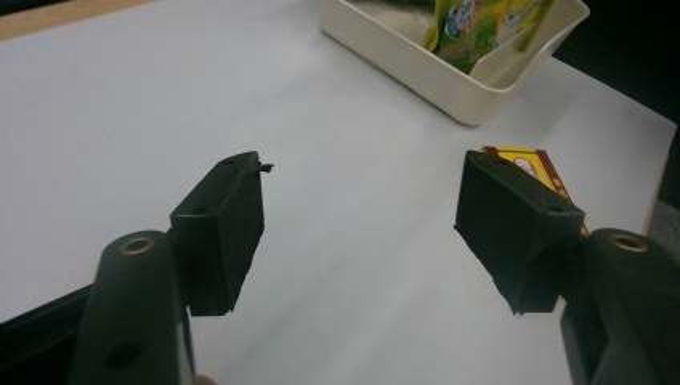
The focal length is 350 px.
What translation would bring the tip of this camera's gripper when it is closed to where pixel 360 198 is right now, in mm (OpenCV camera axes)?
(10, 9, 156)

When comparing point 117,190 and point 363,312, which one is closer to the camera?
point 363,312

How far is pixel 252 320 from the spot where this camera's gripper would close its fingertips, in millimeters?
132

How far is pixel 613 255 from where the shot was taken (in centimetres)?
6.5

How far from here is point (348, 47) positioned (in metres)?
0.37

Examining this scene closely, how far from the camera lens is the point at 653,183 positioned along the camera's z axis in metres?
0.33

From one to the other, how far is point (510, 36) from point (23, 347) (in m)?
0.40

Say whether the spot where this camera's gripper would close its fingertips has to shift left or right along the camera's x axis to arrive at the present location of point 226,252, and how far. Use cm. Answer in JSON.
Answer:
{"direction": "left", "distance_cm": 3.0}

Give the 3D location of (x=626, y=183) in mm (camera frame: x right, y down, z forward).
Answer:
(272, -9, 328)

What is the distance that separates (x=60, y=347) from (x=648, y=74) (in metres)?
0.63

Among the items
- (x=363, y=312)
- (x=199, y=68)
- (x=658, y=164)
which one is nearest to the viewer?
(x=363, y=312)

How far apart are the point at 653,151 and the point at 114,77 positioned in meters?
0.53

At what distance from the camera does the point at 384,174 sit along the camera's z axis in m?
0.28

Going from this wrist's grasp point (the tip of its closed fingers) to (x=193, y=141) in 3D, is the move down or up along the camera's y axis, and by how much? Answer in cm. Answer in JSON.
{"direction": "up", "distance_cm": 3.5}

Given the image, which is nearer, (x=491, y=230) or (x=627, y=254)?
(x=627, y=254)

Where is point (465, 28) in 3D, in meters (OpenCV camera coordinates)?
(0.109, -0.144, 0.302)

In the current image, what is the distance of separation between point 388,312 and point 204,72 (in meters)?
0.26

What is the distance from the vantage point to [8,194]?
218 mm

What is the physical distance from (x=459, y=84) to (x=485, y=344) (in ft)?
0.68

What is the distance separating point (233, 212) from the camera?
3.21 inches

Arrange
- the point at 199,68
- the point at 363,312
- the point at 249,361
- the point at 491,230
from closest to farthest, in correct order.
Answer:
the point at 491,230 → the point at 249,361 → the point at 363,312 → the point at 199,68

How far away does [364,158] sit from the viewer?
0.949 ft

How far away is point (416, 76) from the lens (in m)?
0.33

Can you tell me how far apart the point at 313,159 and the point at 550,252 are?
8.56 inches

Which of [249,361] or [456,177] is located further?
[456,177]

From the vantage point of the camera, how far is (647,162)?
35.2cm

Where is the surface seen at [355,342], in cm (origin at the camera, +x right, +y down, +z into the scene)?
(0.9, 8.7, 20.1)
